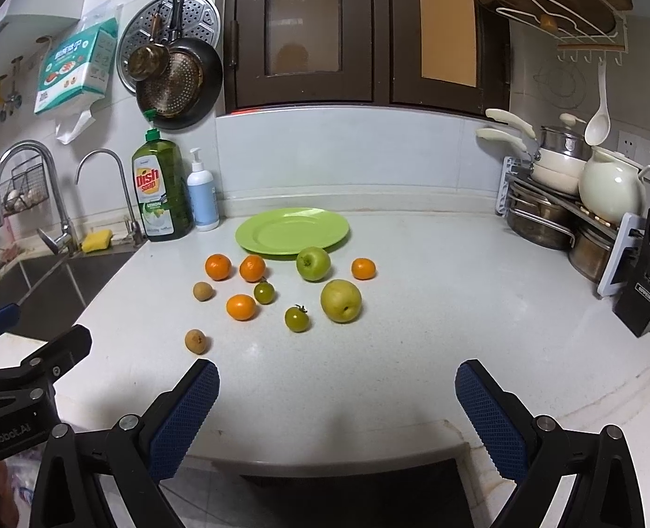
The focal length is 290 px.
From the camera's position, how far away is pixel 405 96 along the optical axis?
0.614m

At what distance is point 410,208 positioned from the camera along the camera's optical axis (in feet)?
2.240

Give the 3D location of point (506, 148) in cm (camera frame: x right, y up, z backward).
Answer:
(47.5, 31.2, -61.1)

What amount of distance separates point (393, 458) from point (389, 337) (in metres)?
0.147

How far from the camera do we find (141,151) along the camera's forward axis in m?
0.481

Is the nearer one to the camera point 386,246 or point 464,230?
point 386,246

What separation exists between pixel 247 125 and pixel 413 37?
46.9cm

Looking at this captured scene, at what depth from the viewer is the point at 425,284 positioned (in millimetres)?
412

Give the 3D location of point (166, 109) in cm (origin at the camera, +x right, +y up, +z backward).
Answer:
(-35.9, 35.0, -50.9)

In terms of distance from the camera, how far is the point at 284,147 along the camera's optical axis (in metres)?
0.619

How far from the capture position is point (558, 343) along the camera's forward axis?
0.917 feet

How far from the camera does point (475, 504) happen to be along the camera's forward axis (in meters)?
0.150

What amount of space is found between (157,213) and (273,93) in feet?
1.277

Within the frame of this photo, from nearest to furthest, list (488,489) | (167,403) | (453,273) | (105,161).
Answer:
(167,403) → (488,489) → (453,273) → (105,161)

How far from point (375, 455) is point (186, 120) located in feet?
2.301

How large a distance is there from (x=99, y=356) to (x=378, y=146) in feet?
2.191

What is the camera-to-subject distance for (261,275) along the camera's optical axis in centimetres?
42.3

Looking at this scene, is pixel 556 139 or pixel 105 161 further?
pixel 105 161

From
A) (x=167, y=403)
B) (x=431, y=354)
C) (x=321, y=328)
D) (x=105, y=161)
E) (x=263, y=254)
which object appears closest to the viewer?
(x=167, y=403)

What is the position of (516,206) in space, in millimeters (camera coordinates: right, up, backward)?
(446, 140, -561)

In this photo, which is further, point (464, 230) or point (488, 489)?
point (464, 230)

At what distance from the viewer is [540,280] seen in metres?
0.408

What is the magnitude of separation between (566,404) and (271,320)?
36.9 cm
